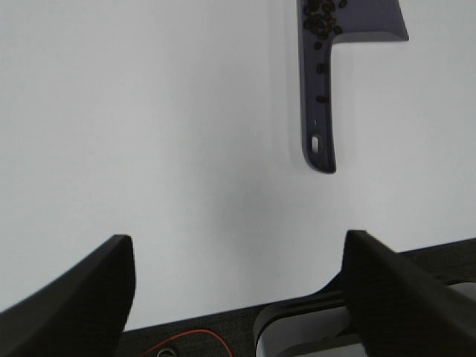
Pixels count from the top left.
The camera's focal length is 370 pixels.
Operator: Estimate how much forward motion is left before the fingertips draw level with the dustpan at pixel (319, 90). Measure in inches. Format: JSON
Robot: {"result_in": 11}
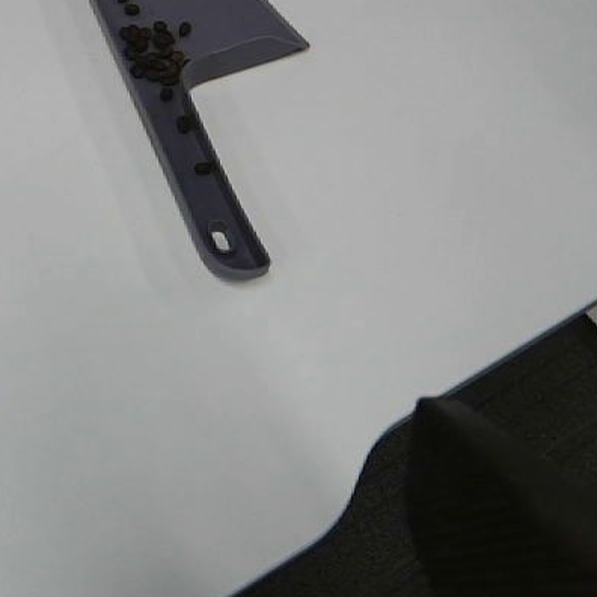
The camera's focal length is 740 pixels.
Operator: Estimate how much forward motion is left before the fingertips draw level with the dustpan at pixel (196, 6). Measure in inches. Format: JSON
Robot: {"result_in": 15}
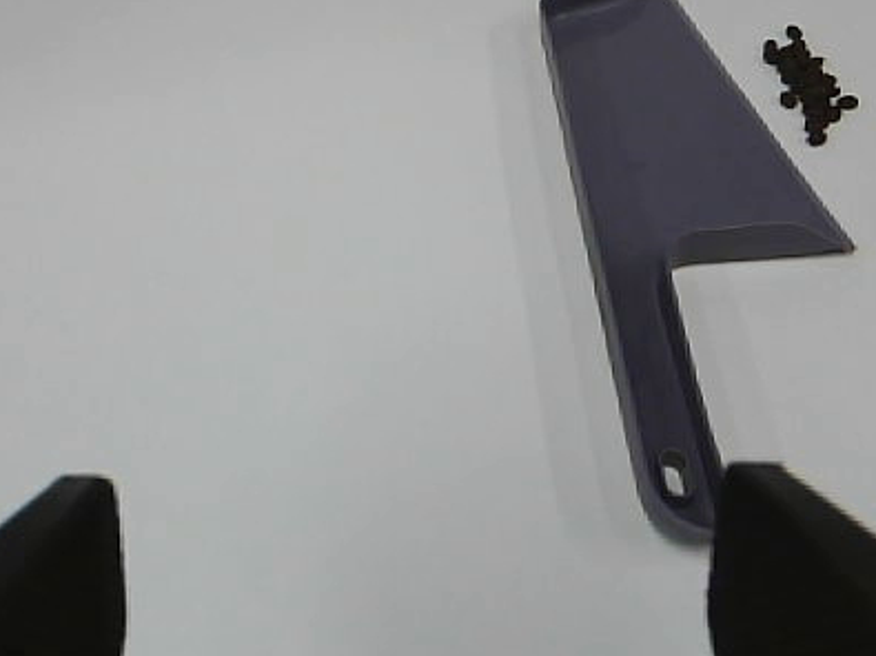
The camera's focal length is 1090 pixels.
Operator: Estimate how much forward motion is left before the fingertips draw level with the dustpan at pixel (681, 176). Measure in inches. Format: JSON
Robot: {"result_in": 15}
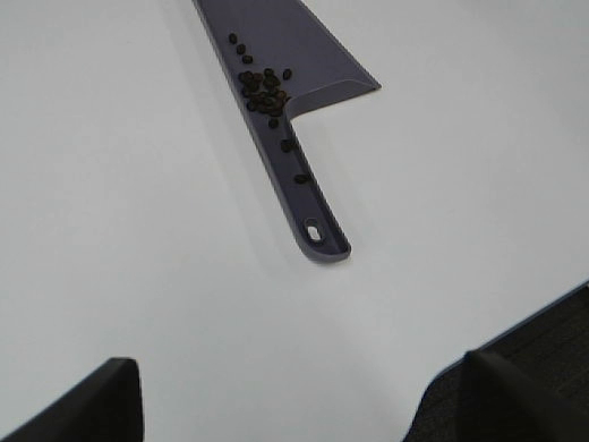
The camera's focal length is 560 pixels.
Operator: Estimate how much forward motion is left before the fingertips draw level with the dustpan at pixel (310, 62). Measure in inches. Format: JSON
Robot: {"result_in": 15}
